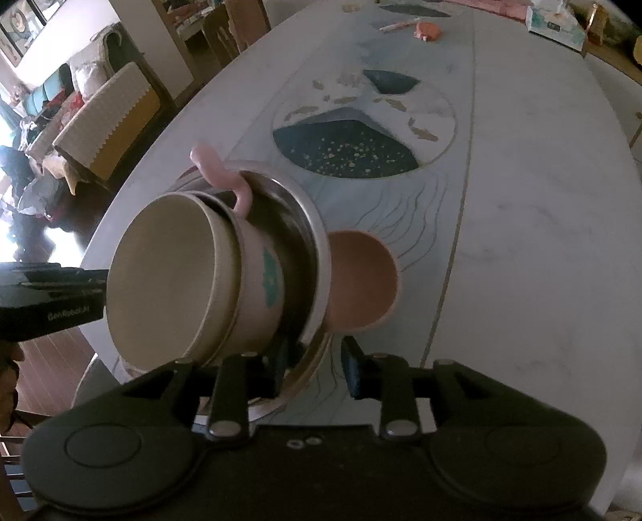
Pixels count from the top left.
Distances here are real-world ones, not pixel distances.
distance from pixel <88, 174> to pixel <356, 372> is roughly 1978 mm
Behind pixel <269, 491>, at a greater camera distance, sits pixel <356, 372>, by 56 mm.
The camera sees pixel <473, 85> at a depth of 347 mm.
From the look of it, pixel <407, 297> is 251 mm from the camera.
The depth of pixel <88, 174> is 1353 mm.
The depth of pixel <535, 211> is 253 mm.
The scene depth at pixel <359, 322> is 190 mm.
